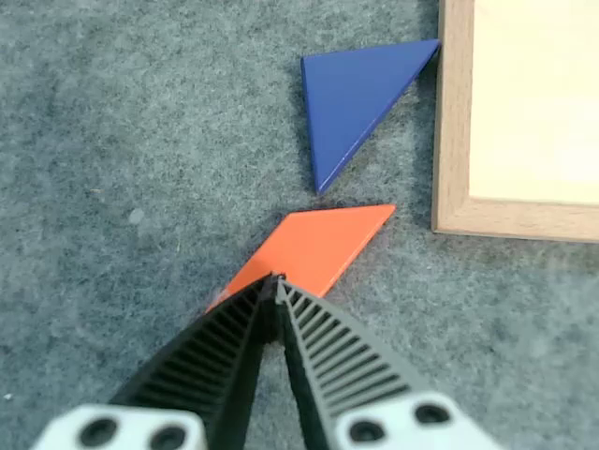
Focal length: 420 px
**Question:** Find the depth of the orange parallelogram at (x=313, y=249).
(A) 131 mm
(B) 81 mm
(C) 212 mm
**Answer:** A

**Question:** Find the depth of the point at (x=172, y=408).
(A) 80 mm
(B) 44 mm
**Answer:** A

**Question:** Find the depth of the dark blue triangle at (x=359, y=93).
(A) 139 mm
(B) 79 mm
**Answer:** A

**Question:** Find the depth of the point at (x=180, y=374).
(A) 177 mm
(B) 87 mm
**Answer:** B

